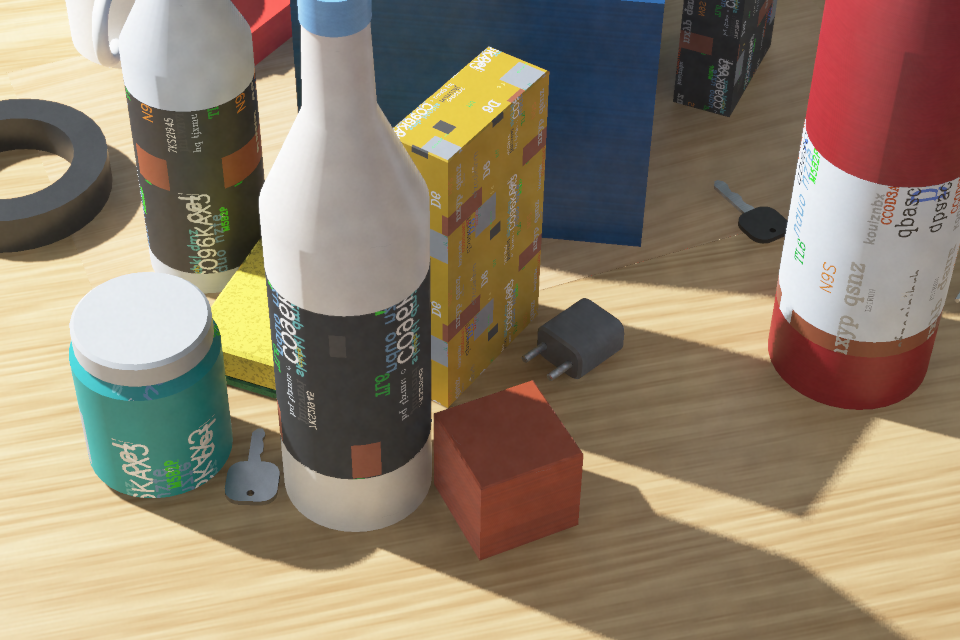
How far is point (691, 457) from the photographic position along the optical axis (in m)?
0.966

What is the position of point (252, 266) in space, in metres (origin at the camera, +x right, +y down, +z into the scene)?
(-0.126, -0.030, 1.026)

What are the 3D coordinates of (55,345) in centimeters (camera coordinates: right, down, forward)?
(-23.4, 1.4, 101.9)

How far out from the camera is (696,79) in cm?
116.4

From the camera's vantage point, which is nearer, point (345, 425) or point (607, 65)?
point (345, 425)

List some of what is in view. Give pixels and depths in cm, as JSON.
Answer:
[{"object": "box", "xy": [481, 210], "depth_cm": 92.3}, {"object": "key", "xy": [755, 218], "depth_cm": 109.8}]

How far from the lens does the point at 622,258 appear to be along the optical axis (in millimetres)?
1076

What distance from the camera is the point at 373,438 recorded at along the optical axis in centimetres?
88.1

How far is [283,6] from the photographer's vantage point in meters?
1.210

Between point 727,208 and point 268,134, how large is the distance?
0.288 m

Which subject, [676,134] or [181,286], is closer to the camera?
[181,286]

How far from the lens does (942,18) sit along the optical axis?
2.709 ft

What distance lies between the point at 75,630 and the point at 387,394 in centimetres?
18.8

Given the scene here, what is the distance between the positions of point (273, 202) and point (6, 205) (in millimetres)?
318

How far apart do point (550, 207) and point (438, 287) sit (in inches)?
6.34

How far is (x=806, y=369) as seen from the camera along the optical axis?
0.987 metres

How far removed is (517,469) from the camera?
34.86 inches
